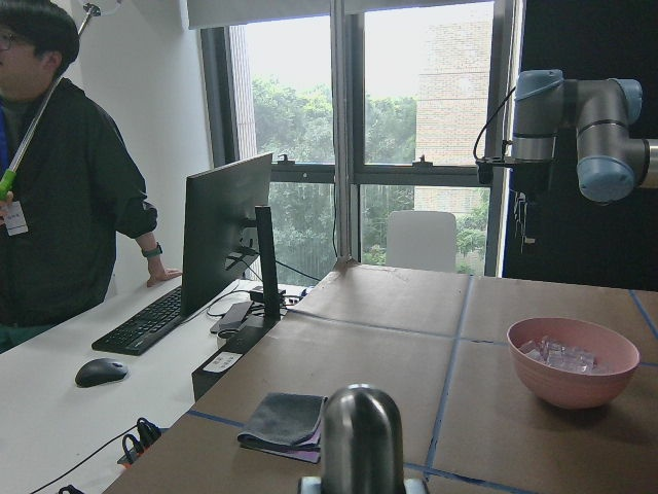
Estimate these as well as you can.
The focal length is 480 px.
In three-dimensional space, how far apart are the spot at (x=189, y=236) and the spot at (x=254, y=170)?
1.2 feet
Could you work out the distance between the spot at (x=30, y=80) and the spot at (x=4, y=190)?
1.0 feet
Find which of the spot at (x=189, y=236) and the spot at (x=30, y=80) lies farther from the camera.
The spot at (x=30, y=80)
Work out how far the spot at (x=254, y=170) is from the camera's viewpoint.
4.3 feet
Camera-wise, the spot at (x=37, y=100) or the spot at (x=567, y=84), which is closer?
The spot at (x=567, y=84)
